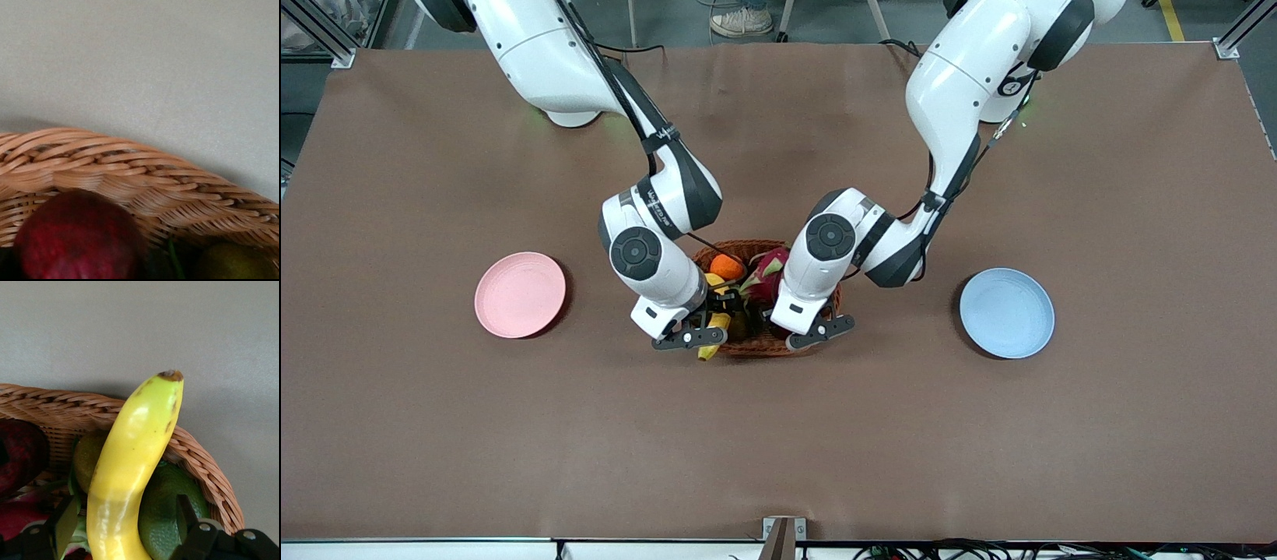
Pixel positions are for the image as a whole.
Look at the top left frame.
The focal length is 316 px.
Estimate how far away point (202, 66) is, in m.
0.210
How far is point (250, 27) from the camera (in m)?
0.212
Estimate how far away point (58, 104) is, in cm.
19.8
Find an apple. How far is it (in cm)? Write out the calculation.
Pixel: (79, 263)
Endpoints: (20, 267), (140, 267)
Apparent span = 140 - 20 = 120 px
Actual span ≈ 5.4 cm
Depth = focal length × actual span / apparent span = 316 × 5.4 / 120 = 14.2 cm
